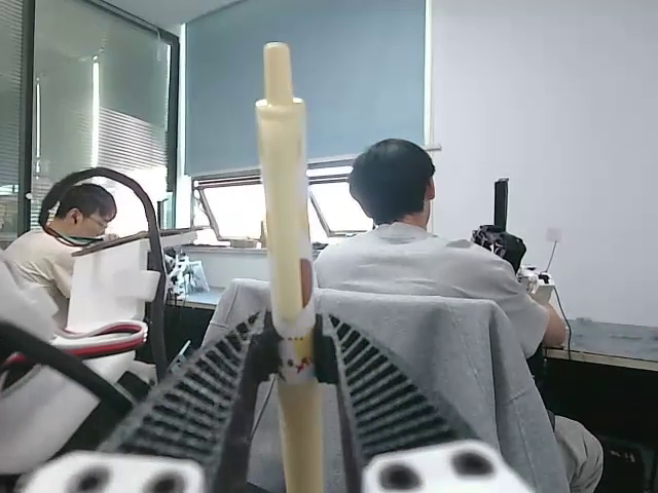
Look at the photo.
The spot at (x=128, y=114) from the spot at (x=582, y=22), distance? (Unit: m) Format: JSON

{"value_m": 2.37}

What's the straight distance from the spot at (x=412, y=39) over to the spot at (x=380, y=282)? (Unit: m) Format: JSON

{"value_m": 1.71}

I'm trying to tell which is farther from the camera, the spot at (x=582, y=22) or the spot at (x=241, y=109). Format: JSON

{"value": "spot at (x=241, y=109)"}

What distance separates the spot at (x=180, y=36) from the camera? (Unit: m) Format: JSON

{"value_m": 2.94}

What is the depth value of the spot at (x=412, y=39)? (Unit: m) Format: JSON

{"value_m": 2.03}

